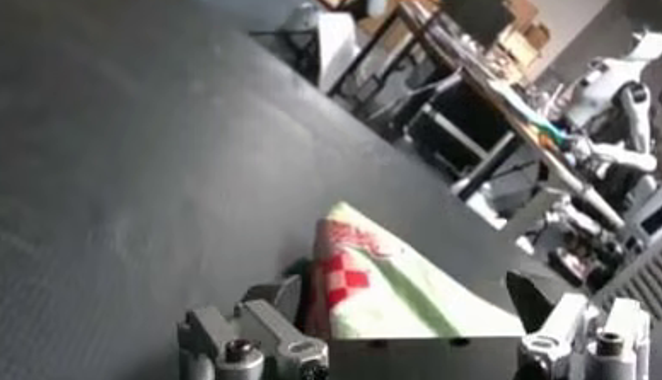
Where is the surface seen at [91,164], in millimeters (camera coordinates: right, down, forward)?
(-103, -12, 253)

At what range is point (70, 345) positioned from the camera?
0.604 ft

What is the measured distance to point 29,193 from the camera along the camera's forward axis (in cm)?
21.8

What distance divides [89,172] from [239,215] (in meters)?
0.079

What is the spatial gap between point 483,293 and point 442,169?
370.3 centimetres

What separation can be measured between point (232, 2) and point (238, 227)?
3.644 metres

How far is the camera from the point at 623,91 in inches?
101.74

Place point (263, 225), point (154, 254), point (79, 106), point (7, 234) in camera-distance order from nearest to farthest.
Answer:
point (7, 234), point (154, 254), point (79, 106), point (263, 225)

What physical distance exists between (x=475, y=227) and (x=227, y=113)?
0.991 feet

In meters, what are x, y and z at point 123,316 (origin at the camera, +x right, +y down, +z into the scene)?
(-0.072, 0.044, 0.206)

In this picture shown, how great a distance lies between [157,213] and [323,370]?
0.127 m

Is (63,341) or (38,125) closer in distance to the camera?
(63,341)

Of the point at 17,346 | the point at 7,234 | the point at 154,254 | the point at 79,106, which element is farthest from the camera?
the point at 79,106

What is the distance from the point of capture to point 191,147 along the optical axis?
31.9 cm

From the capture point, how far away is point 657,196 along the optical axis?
1930 mm

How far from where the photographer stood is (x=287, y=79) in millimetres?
505

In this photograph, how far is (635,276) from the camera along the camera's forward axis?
4.916ft

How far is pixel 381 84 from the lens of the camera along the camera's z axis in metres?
2.183

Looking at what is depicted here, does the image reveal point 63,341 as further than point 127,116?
No

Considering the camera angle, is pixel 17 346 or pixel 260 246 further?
pixel 260 246

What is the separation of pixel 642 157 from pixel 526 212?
3.770ft

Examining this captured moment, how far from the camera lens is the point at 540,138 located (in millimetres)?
1769

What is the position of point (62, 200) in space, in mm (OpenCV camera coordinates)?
(-103, 3, 227)
